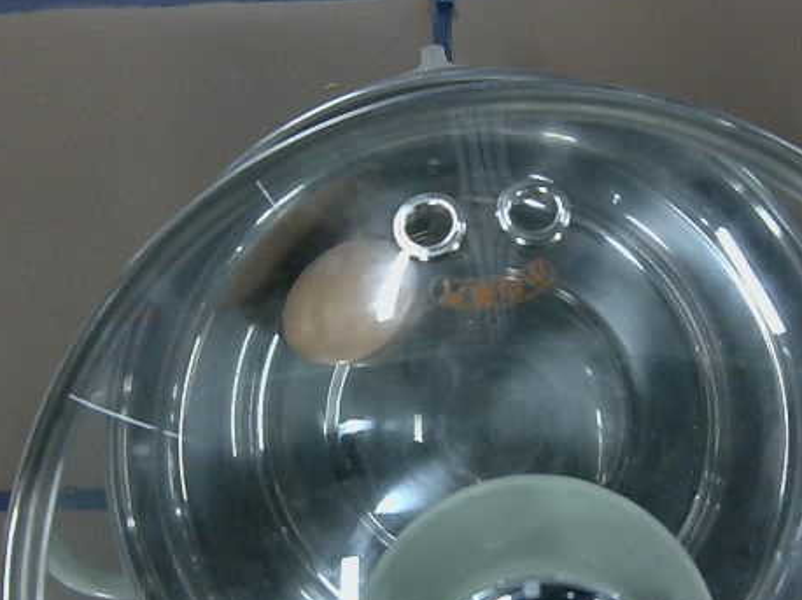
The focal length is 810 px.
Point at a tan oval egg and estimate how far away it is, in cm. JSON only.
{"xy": [347, 305], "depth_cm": 24.9}
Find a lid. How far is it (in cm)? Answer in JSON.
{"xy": [466, 279], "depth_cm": 26.0}
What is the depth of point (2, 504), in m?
0.394
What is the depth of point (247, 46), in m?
0.384
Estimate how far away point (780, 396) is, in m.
0.247
